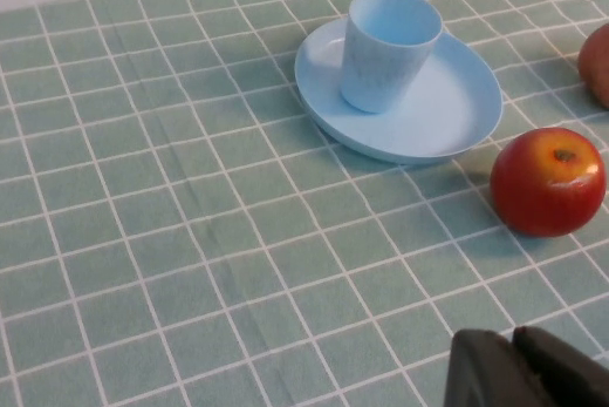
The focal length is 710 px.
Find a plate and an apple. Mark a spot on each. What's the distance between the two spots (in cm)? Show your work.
Plate: pixel (446, 117), depth ≈ 62.5 cm
Apple: pixel (547, 180), depth ≈ 51.9 cm
Difference in the image plane ≈ 7.1 cm
Depth difference = 62.5 - 51.9 = 10.6 cm
Straight-line distance = √(difference in the image plane² + depth difference²) = √(7.1² + 10.6²) = 12.8 cm
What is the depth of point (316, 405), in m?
0.459
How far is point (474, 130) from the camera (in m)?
0.611
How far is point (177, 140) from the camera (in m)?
0.589
